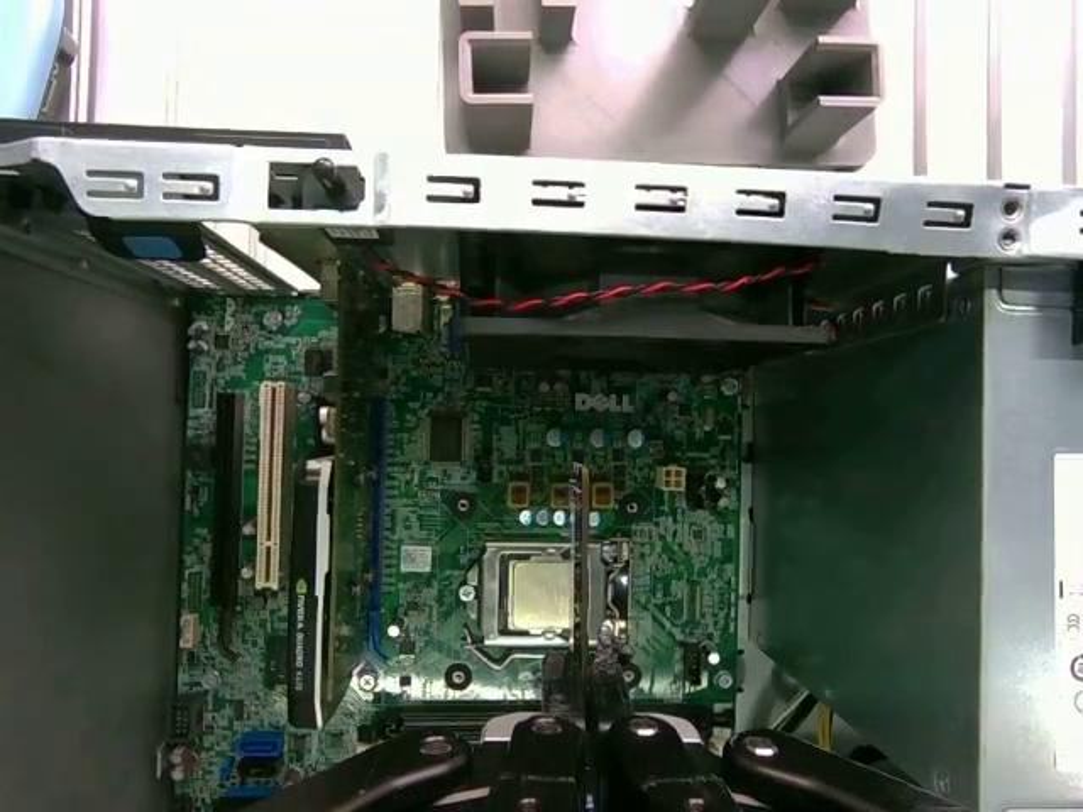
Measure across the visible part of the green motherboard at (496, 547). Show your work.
Physical size ≈ 24.3 cm
Edges: (183, 542), (737, 552)
Apparent size = √((737 − 183)² + (552 − 542)²) = 554 px
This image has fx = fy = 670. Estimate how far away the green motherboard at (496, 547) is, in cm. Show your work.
Depth = focal length × physical size / apparent size = 670 × 24.3 / 554 = 29.4 cm
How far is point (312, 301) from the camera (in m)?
0.29
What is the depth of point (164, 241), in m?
0.16
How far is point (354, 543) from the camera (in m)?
0.24
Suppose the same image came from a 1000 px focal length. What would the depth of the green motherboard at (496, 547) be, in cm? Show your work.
Depth = focal length × physical size / apparent size = 1000 × 24.3 / 554 = 43.9 cm
